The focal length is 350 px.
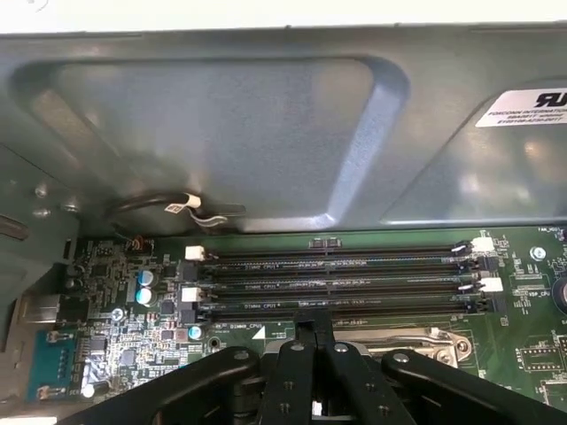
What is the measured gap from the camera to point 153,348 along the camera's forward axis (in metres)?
0.176

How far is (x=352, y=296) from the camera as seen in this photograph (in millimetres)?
183

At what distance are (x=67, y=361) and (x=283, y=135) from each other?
0.512 feet

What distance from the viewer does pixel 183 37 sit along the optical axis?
6.5cm

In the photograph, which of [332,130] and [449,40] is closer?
[449,40]

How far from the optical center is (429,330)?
17.5 cm

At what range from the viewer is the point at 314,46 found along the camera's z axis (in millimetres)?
70

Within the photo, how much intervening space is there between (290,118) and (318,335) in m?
0.082

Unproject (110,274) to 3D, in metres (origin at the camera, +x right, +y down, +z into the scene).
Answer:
(-0.093, 0.031, 0.187)

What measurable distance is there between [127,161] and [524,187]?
158mm

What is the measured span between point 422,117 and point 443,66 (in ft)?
0.065

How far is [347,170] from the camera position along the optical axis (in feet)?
0.430

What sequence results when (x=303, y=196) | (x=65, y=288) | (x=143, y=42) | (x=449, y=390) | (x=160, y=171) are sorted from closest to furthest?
1. (x=143, y=42)
2. (x=449, y=390)
3. (x=160, y=171)
4. (x=303, y=196)
5. (x=65, y=288)

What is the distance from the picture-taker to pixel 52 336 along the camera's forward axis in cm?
17.1

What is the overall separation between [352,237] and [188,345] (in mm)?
102

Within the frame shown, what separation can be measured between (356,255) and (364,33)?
13.8 cm

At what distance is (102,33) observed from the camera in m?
0.051

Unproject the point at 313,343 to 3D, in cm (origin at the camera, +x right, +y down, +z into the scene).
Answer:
(1.0, 4.6, 12.7)

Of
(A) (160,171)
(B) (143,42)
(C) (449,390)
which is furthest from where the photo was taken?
(A) (160,171)

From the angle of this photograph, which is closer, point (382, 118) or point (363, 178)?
point (382, 118)

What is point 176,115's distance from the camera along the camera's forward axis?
95 millimetres

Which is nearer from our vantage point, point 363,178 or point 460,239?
point 363,178

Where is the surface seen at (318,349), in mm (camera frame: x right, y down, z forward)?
(12, 47, 124)
